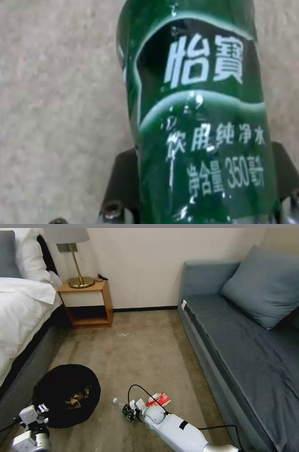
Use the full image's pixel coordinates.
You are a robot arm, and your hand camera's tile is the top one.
Does point (292, 96) or point (106, 101) sit farther from the camera?
[A] point (292, 96)
[B] point (106, 101)
Answer:
B
Does point (25, 42) or point (56, 206) sit farther from the camera?
[A] point (56, 206)
[B] point (25, 42)
Answer:
B
Depth to point (275, 34), please.
[A] 191 mm
[B] 129 mm
Answer:
B
Please tell me the depth of point (93, 81) as seen from the camera.
[A] 262 mm
[B] 145 mm
Answer:
B
Is point (15, 171) less than 110 mm from the camera?
[A] No
[B] Yes
Answer:
A
